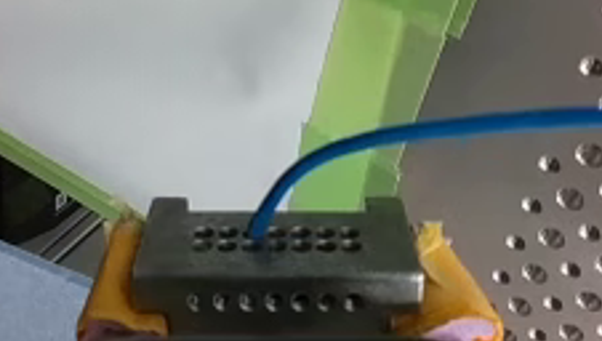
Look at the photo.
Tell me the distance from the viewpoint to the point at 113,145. 41.6 cm
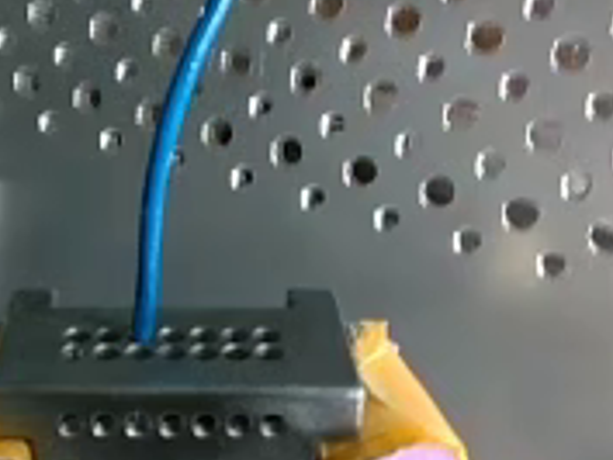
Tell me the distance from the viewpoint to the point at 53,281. 29.6 cm
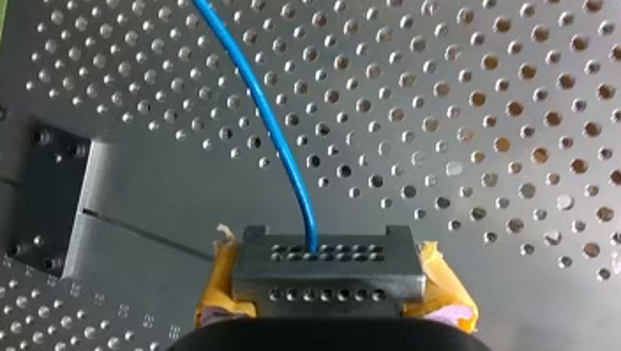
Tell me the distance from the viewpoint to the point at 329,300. 11.3 cm
